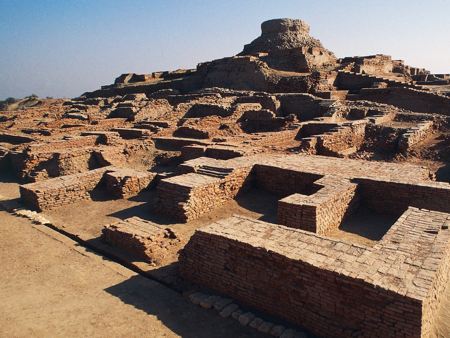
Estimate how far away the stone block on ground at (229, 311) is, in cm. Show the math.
Endpoints: (221, 316), (235, 304)
Actual size ≈ 23.0 cm
Size in pixels = √((235 - 221)² + (316 - 304)²) = 18 px
Focal length ≈ 330 px
Depth = focal length · actual size / size in pixels = 330 · 23.0 / 18 = 421.7 cm
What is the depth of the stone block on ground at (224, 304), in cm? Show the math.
Endpoints: (215, 309), (230, 299)
Actual size ≈ 23.9 cm
Size in pixels = √((230 - 215)² + (309 - 299)²) = 18 px
Depth = focal length · actual size / size in pixels = 330 · 23.9 / 18 = 438.2 cm
